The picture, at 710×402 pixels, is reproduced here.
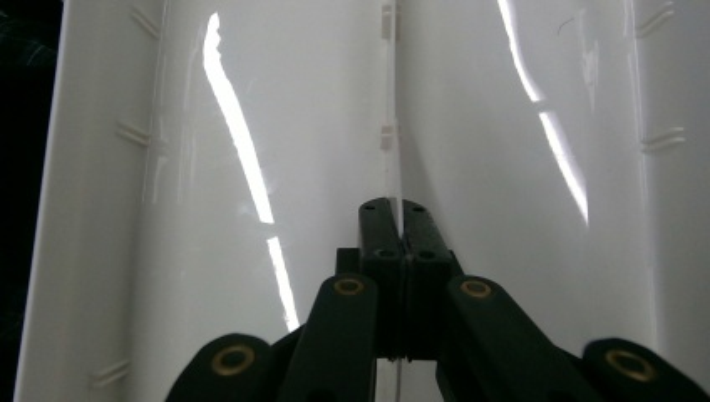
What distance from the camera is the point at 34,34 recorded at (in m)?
0.39

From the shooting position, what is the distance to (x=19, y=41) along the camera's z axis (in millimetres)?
386
